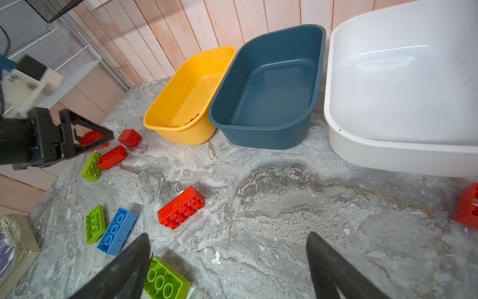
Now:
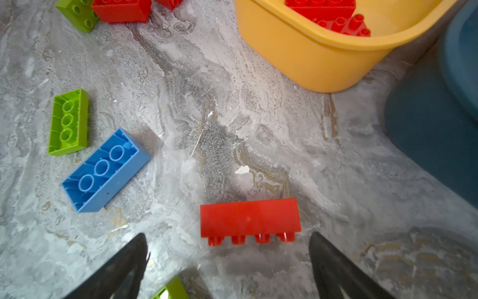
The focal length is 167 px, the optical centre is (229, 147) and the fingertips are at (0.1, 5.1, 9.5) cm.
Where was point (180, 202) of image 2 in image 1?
[156, 226]
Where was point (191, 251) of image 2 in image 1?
[165, 243]
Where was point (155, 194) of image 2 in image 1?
[143, 230]
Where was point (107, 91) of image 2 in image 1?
[112, 199]
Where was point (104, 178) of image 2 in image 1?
[116, 232]
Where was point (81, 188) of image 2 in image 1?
[106, 243]
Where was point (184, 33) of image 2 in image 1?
[143, 153]
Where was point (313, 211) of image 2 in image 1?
[213, 190]
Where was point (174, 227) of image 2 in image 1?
[156, 238]
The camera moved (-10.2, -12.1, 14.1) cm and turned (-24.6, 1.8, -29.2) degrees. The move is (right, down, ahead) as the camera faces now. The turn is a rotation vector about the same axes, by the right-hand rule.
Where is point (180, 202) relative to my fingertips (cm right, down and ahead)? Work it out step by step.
Match in image 1: (156, 226)
Lens distortion: small
Corrected for the turn = (156, 226) rotated by (24.6, -1.8, 29.2) degrees = (143, 109)
Parallax in y = 109 − 202 = -93 px
Pixels from centre = 109 − 147 = -38 px
Depth = (focal length × move down − pixels from centre × move ahead) ÷ parallax = (167 × (-12.1) − (-38) × 14.1) ÷ (-93) = (-2020.7 − (-535.8)) ÷ (-93) = -1484.9 ÷ (-93) = 16.0 cm
Right of the camera ≈ -4.7 cm
Down from the camera ≈ 4.9 cm
From the fingertips = (right, down, depth) − fingertips = (-4.7, 4.9, 16.0) − (0.1, 5.1, 9.5) = (-4.8, -0.2, 6.5) cm
Between the fingers? no
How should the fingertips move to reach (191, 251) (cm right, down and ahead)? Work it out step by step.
Match in image 1: (165, 243)
Lens distortion: small
Corrected for the turn = (165, 243) rotated by (24.6, -1.8, 29.2) degrees = (147, 127)
Parallax in y = 127 − 251 = -124 px
Pixels from centre = 127 − 147 = -20 px
Depth = (focal length × move down − pixels from centre × move ahead) ÷ parallax = (167 × (-12.1) − (-20) × 14.1) ÷ (-124) = (-2020.7 − (-282)) ÷ (-124) = -1738.7 ÷ (-124) = 14.0 cm
Right of the camera ≈ -3.1 cm
Down from the camera ≈ 8.1 cm
From the fingertips = (right, down, depth) − fingertips = (-3.1, 8.1, 14.0) − (0.1, 5.1, 9.5) = (-3.2, 3.0, 4.5) cm
Between the fingers? no
